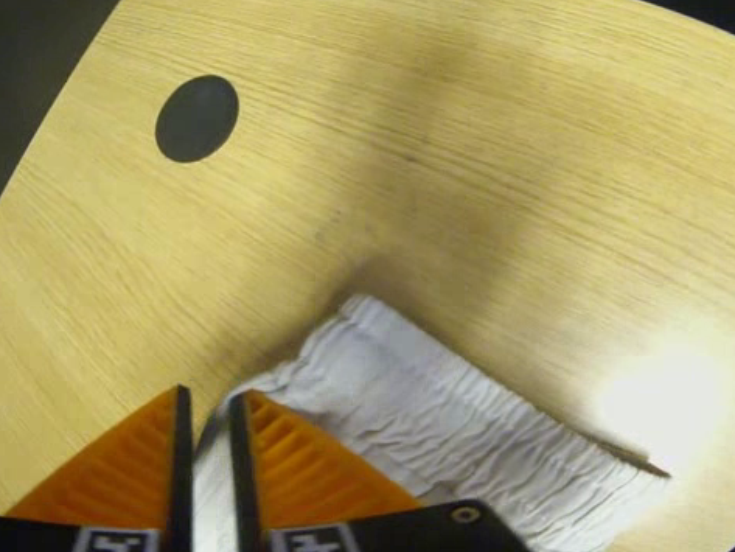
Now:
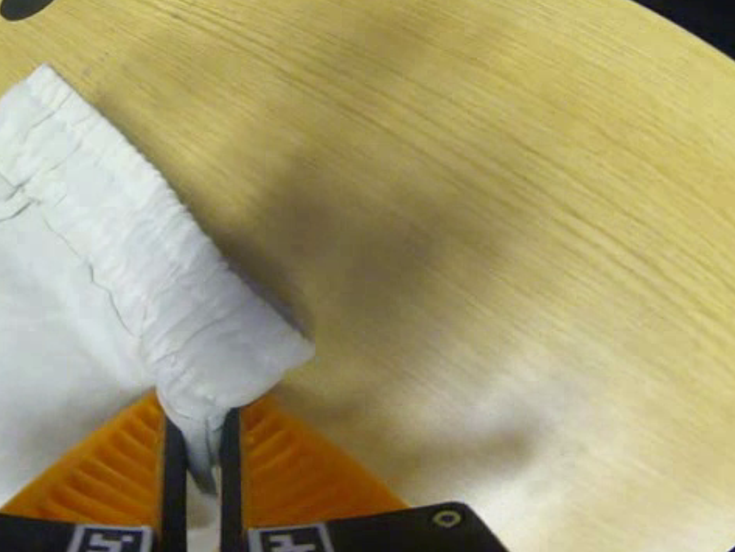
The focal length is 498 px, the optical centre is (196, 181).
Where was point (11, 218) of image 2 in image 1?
hidden
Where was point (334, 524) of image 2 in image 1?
on the gripper
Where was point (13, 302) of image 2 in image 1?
hidden
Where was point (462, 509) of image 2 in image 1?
on the gripper
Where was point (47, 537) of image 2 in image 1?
on the gripper
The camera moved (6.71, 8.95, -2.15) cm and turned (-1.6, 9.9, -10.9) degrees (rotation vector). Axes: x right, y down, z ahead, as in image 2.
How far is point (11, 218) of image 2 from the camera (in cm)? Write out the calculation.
Match in image 1: hidden, so can't triangulate
Depth: about 19.1 cm
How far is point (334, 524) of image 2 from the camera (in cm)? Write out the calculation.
Match in image 1: it moves with the camera, so can't triangulate
Depth: about 6.4 cm
